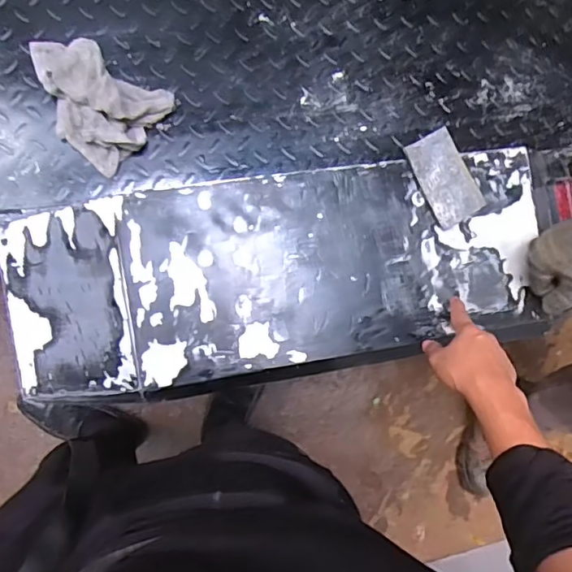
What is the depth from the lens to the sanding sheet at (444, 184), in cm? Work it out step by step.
Opposite edges: (421, 138), (466, 220)
True size across the line of sight ~ 11.9 cm
Size in the image = sqrt((466 - 421)**2 + (220 - 138)**2) = 94 px
Focal length ~ 530 px
Depth = focal length * true size / size in the image = 530 * 11.9 / 94 = 67.1 cm
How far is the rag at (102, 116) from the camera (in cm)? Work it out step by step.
Opposite edges: (29, 43), (146, 142)
True size across the line of sight ~ 20.0 cm
Size in the image = sqrt((146 - 29)**2 + (142 - 43)**2) = 153 px
Depth = focal length * true size / size in the image = 530 * 20.0 / 153 = 69.3 cm
